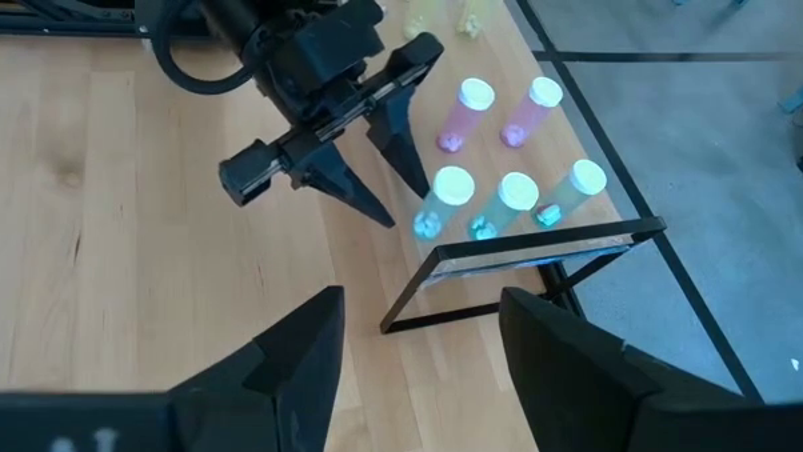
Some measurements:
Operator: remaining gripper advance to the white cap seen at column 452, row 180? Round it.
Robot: 18 cm
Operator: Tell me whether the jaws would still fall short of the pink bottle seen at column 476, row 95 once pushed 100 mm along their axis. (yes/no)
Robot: Yes
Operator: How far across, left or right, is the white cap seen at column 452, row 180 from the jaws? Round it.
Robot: Right: 4 cm
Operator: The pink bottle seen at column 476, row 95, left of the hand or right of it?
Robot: Right
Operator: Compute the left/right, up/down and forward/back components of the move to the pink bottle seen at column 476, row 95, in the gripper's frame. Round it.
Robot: Right: 6 cm; up: 4 cm; forward: 25 cm
